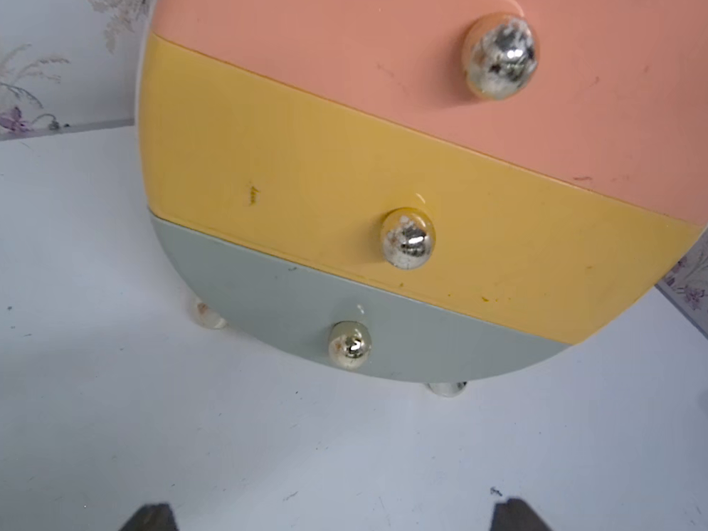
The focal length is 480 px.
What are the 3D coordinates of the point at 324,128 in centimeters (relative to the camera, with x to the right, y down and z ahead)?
(-1.1, -4.6, 16.9)

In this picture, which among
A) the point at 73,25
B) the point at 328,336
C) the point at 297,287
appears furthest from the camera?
the point at 73,25

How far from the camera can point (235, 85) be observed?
162mm

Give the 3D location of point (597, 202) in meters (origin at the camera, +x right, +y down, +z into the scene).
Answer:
(0.089, -0.022, 0.180)

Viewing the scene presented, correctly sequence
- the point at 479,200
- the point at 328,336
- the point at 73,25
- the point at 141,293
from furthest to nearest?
the point at 73,25 → the point at 141,293 → the point at 328,336 → the point at 479,200

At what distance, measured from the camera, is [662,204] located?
7.07 inches

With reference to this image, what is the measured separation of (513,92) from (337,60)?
0.181 feet

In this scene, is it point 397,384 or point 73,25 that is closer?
point 397,384

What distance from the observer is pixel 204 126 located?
0.572ft

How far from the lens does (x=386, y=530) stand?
0.260 meters

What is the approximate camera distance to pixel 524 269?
207 millimetres

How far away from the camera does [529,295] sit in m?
0.218

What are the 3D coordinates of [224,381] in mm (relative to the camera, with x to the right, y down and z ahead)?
(-77, 63, 281)

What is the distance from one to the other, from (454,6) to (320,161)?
0.221 ft

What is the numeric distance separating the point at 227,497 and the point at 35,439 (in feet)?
0.321

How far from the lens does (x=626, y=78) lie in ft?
0.490

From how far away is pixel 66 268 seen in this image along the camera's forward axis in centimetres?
29.1

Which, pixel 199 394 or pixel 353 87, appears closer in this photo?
pixel 353 87

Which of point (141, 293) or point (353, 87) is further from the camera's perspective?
point (141, 293)

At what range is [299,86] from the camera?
0.523 feet

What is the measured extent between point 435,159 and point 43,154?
12.01 inches

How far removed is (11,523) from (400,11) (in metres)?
0.254

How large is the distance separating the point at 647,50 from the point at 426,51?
65 millimetres
